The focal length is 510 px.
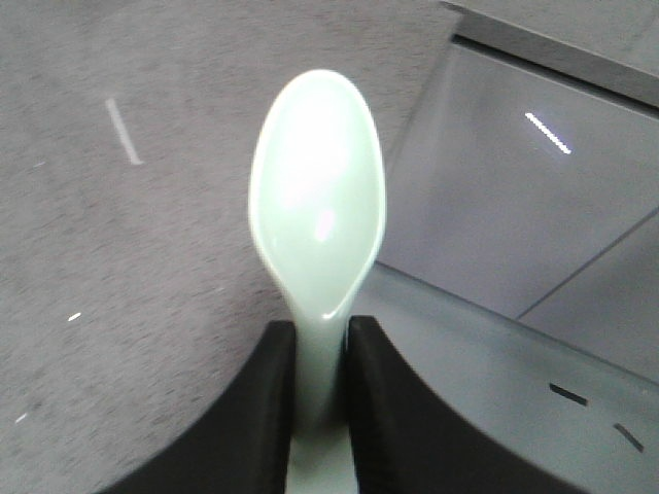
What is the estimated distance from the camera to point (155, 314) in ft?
1.413

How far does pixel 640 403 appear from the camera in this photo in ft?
4.050

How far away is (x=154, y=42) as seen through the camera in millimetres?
616

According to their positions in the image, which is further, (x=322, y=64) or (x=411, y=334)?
(x=411, y=334)

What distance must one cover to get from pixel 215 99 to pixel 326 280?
1.613 ft

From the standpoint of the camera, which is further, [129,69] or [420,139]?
[420,139]

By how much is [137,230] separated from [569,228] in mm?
703

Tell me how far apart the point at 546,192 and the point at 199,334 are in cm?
62.7

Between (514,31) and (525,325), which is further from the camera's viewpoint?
(525,325)

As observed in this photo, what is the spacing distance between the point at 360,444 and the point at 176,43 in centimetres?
60.8

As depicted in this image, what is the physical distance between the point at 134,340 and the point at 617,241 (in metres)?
0.766

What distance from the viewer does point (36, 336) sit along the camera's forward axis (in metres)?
0.413

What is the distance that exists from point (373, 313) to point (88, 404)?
0.975m

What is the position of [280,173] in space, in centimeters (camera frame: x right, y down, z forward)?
(-0.9, -1.2, 12.0)

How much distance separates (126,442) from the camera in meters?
0.377

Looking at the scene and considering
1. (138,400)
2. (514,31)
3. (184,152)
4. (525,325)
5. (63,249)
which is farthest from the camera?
(525,325)

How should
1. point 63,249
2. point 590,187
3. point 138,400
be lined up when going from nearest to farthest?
point 138,400, point 63,249, point 590,187

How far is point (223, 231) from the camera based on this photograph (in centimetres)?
48.1

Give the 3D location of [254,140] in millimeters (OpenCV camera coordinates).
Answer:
(-68, -90, 542)

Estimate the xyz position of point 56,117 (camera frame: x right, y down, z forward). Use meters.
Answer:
(-0.278, -0.113, 0.542)

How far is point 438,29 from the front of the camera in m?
0.671

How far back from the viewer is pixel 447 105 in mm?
764

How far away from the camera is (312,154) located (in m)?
0.122
